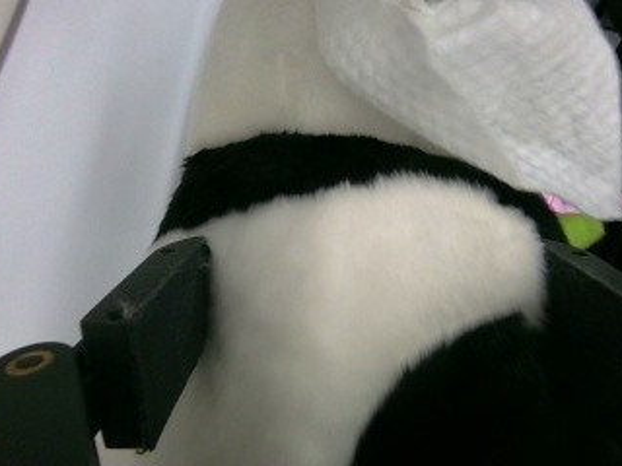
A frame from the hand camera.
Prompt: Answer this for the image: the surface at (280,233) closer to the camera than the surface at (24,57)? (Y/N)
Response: Y

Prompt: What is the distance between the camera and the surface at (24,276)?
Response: 19.7 centimeters

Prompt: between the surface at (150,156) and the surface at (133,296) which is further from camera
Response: the surface at (150,156)

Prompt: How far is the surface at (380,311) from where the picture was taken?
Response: 8.6 centimeters

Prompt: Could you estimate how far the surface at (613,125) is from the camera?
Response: 9.4 centimeters

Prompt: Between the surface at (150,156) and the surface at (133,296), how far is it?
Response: 16.0 centimeters

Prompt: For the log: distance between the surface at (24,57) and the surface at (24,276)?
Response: 11.2 centimeters

